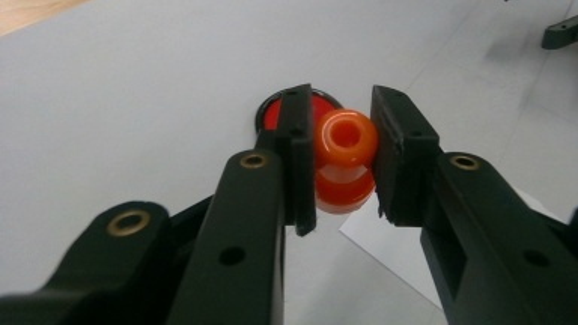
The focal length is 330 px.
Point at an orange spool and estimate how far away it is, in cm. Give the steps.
Pixel: (343, 128)
Opposite edges: (346, 110), (346, 212)
Span in the image = 212 - 110 = 102 px
Physical span ≈ 3.4 cm
Depth = focal length * physical span / span in the image = 330 * 3.4 / 102 = 11.0 cm
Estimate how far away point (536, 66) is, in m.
0.325
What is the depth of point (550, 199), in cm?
23.2
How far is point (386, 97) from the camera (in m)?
0.103
